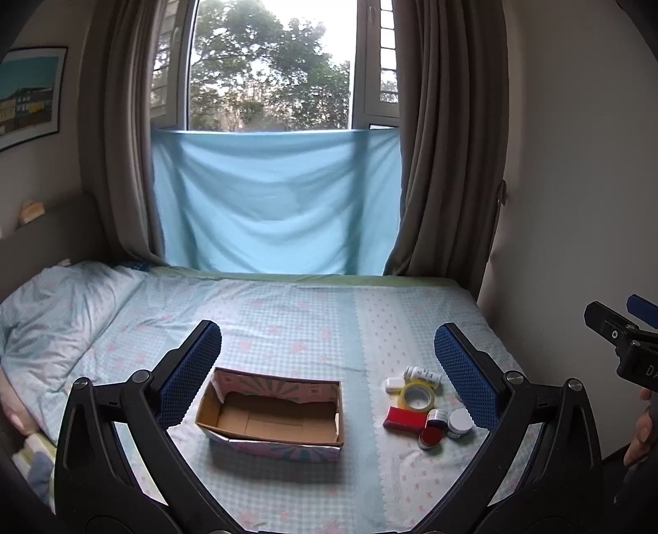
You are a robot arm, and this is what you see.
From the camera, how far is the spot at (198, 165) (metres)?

I'd estimate 1.09 metres.

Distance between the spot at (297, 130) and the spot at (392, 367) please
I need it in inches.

41 inches or so.

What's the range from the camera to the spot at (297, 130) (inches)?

Looks like 42 inches.

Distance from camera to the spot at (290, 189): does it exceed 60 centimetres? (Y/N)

Y.

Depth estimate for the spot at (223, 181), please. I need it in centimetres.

113 centimetres, roughly.

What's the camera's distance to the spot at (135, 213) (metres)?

I'd estimate 0.92 metres.

